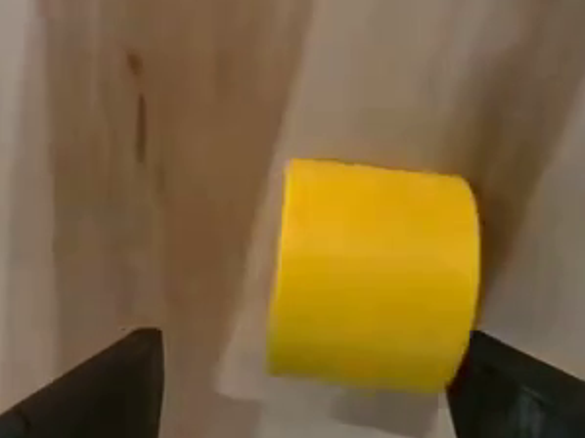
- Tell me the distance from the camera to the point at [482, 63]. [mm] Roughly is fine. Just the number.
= 101
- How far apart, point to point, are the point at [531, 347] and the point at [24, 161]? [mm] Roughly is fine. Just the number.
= 97
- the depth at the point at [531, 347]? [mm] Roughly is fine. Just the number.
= 118
